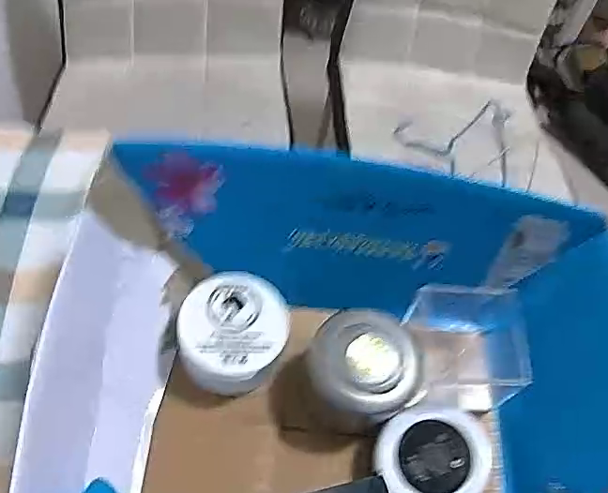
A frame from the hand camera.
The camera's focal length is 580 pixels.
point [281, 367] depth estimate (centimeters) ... 38.2
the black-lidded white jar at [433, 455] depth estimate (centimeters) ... 33.2
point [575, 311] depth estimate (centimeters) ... 36.1
